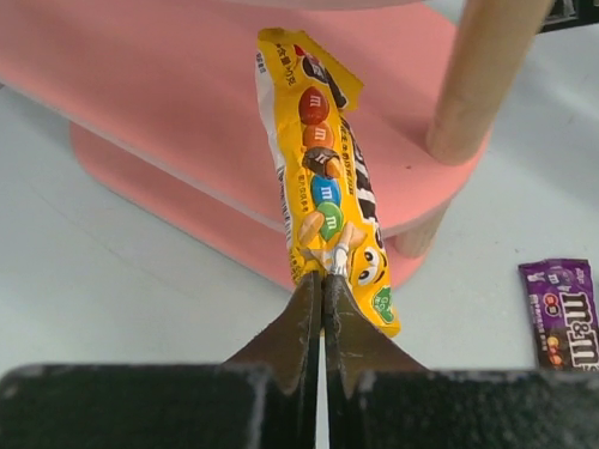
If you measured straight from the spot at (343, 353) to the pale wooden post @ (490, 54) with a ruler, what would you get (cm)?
about 14.7 cm

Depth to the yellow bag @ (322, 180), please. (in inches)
about 6.2 in

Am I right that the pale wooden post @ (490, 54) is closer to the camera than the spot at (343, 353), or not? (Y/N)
N

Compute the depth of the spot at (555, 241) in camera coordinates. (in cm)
about 43.0 cm

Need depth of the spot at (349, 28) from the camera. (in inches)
about 11.8 in

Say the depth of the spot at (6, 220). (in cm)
about 49.3 cm

